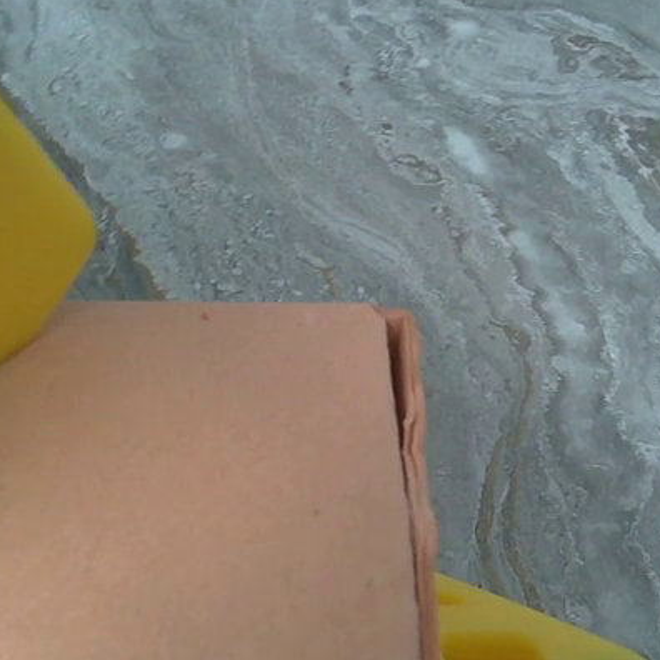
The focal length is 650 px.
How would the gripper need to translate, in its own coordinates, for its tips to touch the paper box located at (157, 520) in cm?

left: 1.9 cm, then up: 3.4 cm, then back: 2.3 cm

